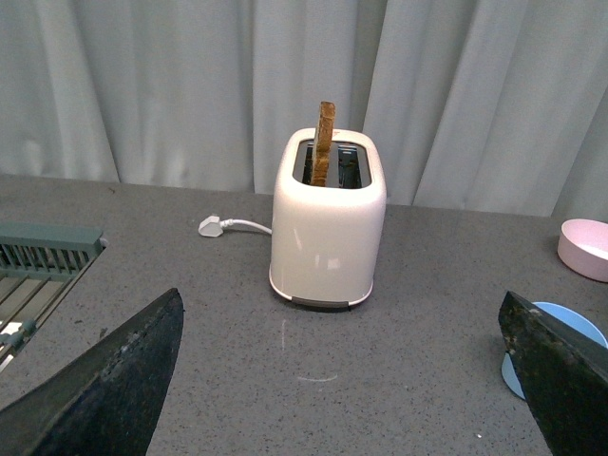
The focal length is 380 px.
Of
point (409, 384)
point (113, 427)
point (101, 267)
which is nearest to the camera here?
point (113, 427)

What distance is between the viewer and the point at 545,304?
39.2 centimetres

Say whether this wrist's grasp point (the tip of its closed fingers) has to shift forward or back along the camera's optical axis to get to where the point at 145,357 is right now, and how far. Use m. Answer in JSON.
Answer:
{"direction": "back", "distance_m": 0.023}

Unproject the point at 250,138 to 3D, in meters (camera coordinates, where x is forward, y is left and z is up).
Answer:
(0.678, 0.095, 0.170)

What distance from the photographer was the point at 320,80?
599mm

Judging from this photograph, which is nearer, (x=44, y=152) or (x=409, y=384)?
(x=409, y=384)

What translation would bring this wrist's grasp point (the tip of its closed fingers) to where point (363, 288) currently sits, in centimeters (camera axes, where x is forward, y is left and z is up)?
(36.8, -6.4, -4.9)

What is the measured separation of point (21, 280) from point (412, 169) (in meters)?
0.666

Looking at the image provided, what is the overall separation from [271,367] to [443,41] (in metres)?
0.530

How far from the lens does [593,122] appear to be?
2.079 ft

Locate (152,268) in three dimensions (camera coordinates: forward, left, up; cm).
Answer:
(53.4, 21.3, -4.9)

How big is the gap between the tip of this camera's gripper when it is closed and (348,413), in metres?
0.313

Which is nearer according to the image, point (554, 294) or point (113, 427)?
point (113, 427)

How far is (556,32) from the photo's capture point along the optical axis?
55.5cm

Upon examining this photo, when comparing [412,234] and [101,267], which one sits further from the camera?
[412,234]

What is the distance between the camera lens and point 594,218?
0.723 metres

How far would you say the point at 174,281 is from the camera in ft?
1.675

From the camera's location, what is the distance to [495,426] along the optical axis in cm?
36.9

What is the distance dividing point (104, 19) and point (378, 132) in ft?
1.542

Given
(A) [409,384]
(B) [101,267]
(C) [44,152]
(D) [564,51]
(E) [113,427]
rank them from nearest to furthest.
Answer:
(E) [113,427] < (A) [409,384] < (B) [101,267] < (D) [564,51] < (C) [44,152]

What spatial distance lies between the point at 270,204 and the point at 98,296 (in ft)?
1.074

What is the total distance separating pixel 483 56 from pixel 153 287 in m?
0.582

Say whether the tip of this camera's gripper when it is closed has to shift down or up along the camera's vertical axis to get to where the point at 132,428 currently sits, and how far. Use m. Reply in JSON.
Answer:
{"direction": "down", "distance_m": 0.021}

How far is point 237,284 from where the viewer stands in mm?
513

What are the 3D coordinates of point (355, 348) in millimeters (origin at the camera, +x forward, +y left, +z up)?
(437, -60, -132)

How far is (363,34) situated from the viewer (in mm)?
575

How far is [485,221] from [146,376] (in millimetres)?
725
